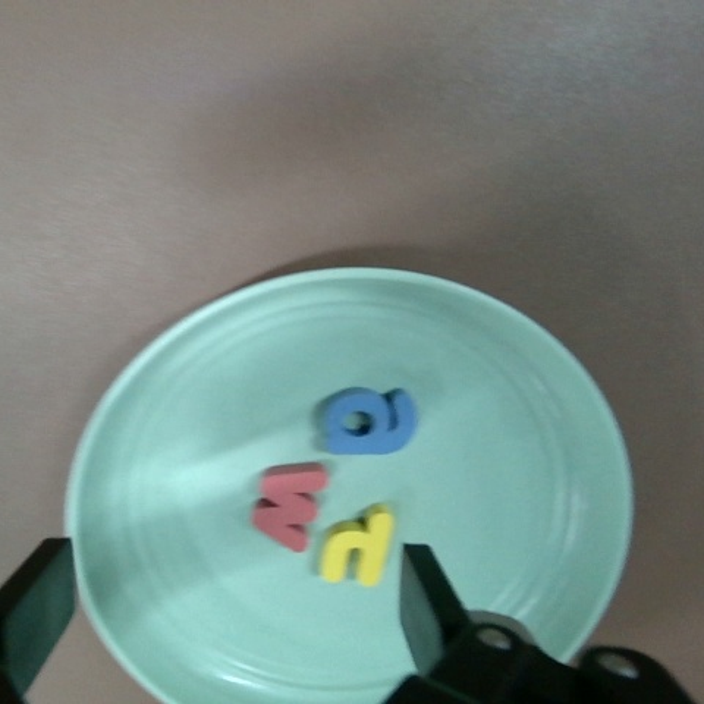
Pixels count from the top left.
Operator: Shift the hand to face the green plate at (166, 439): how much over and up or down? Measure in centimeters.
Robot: 3.0 left, 2.8 up
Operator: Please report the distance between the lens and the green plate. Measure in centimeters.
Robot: 21.1
